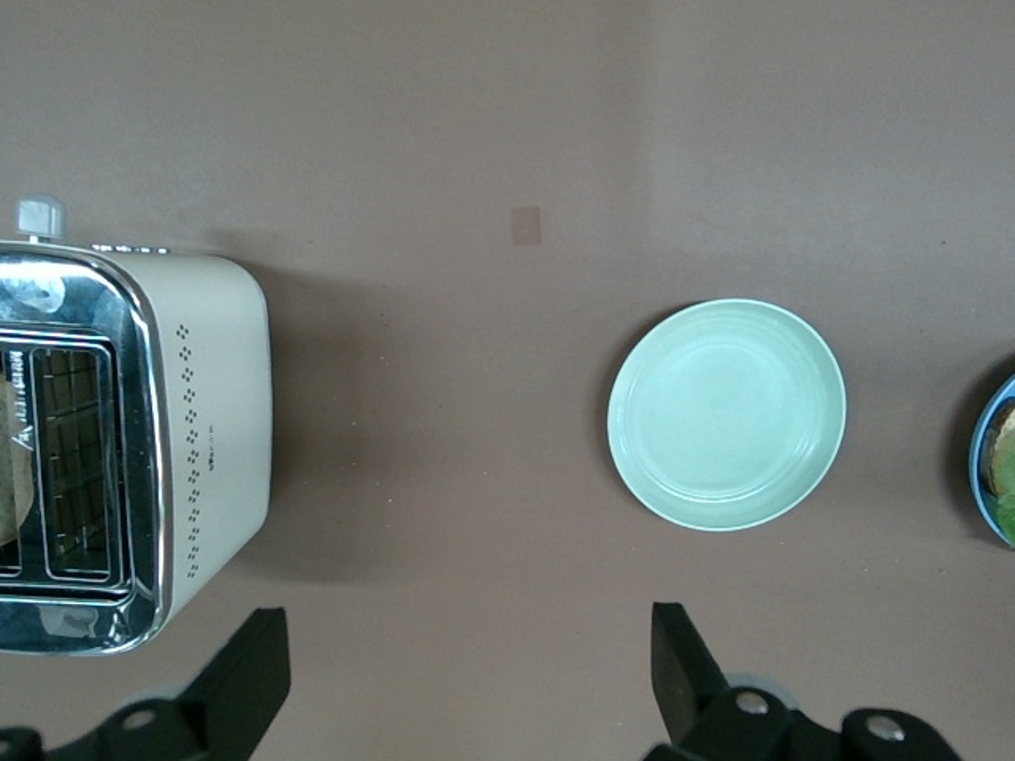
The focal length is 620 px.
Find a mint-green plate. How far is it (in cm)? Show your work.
Pixel: (727, 400)
Edge pixels: (608, 415), (844, 415)
Size in the image = 844 − 608 = 236 px
Actual size ≈ 19.9 cm
Distance from the camera = focal length × actual size ÷ size in the image = 620 × 19.9 ÷ 236 = 52.3 cm
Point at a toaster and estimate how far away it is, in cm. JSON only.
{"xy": [135, 360], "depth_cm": 33.9}
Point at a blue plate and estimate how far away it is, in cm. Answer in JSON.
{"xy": [985, 500], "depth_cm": 52.6}
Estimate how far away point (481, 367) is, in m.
0.525
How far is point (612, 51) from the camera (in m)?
0.478
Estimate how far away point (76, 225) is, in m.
0.501
